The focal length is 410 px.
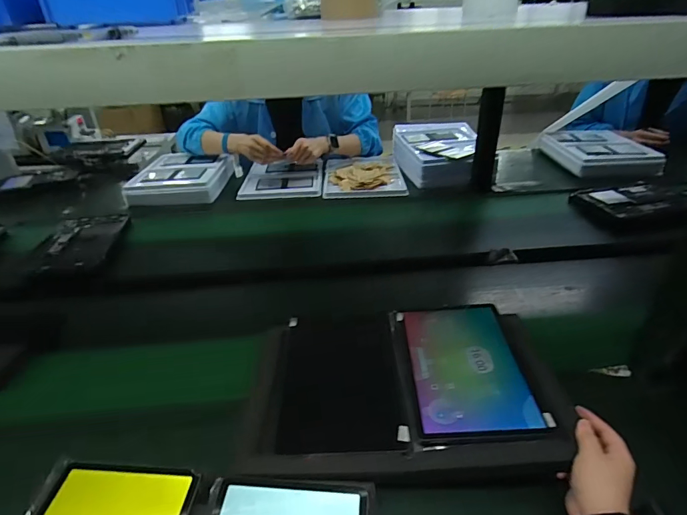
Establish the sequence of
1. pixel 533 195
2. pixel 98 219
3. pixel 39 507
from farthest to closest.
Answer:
pixel 533 195 > pixel 98 219 > pixel 39 507

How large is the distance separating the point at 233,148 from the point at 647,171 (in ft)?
4.07

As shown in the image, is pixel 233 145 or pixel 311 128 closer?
pixel 233 145

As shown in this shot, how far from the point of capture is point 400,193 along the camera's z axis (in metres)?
1.18

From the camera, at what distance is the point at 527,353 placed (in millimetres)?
600

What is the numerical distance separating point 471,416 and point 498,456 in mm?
54

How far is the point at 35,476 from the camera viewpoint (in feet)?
1.69

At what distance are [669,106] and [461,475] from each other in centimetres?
157.7

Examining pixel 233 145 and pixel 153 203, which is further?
pixel 233 145

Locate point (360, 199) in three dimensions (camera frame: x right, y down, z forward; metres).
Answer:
(0.048, -0.165, 1.171)

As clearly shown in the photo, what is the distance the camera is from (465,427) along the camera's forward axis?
0.52 metres

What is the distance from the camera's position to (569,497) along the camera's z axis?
44.1 centimetres

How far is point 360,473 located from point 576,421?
0.26 metres

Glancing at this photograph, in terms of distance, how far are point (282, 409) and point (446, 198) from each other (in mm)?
793

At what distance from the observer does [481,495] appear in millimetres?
468

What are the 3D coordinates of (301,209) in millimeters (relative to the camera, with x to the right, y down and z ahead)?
(-112, -128, 1100)

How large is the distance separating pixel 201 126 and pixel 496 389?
119.3cm

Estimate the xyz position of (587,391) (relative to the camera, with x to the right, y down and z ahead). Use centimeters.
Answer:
(38.2, 21.0, 64.7)

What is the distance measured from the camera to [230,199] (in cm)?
119.2

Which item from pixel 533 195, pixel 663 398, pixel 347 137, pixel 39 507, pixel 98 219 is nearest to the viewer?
pixel 39 507

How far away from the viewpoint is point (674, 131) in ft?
4.76

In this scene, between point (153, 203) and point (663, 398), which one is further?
point (153, 203)

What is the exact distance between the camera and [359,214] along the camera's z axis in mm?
1049
